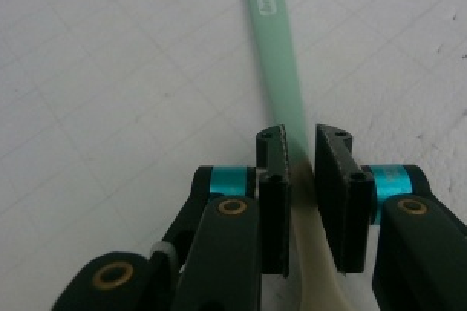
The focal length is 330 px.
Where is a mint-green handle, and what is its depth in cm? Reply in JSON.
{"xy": [267, 6], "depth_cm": 14.3}
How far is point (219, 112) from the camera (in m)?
0.12
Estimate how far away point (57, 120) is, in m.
0.12
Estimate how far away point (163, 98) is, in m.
0.13
